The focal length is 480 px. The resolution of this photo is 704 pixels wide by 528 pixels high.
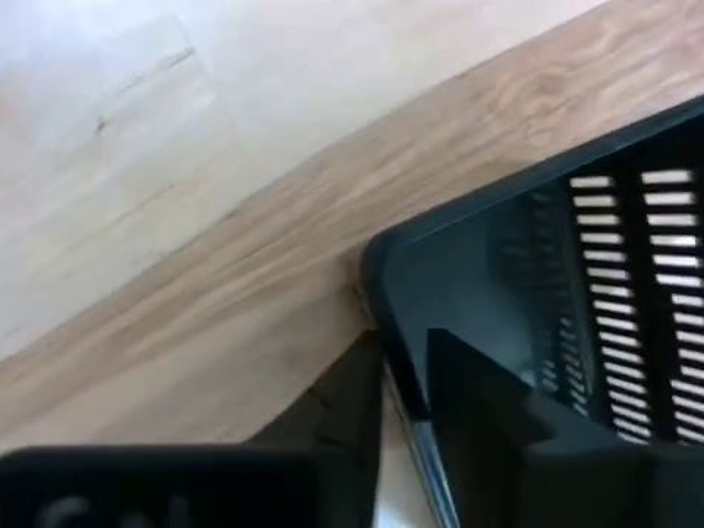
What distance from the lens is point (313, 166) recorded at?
141 millimetres

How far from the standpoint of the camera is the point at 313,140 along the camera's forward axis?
139mm

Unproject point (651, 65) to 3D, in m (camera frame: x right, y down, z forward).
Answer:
(0.119, -0.079, 0.185)

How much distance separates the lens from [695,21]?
0.190m

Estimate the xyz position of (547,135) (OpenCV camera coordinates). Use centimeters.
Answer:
(7.1, -4.7, 17.1)

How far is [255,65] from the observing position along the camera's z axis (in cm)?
13.0

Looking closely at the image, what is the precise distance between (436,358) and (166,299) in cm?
7.9

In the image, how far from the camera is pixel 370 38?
0.141 meters

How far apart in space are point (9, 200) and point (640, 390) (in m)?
0.201

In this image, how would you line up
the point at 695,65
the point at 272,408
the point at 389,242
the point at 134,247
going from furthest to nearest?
the point at 695,65 → the point at 272,408 → the point at 134,247 → the point at 389,242

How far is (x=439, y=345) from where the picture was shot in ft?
0.313

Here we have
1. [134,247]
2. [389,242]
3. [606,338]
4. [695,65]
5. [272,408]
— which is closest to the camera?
[389,242]

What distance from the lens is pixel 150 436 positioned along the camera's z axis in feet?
0.448

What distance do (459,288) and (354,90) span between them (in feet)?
0.232

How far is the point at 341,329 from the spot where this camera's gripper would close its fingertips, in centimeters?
4.7

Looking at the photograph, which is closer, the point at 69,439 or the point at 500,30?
the point at 69,439

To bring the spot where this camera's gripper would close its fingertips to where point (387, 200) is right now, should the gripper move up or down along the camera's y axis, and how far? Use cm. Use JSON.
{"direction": "up", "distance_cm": 4.0}

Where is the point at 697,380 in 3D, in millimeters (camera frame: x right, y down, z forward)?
(112, 38, 150)

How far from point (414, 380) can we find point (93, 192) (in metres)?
0.092

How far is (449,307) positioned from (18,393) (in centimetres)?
12.6

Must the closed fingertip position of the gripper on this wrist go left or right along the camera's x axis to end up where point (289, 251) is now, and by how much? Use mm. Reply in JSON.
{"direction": "left", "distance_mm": 30}

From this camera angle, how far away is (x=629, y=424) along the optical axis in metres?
0.172

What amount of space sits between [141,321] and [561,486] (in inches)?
4.50

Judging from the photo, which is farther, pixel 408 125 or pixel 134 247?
pixel 408 125

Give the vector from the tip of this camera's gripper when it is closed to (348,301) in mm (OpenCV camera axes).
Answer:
(-13, -8, 44)

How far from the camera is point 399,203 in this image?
0.154 metres
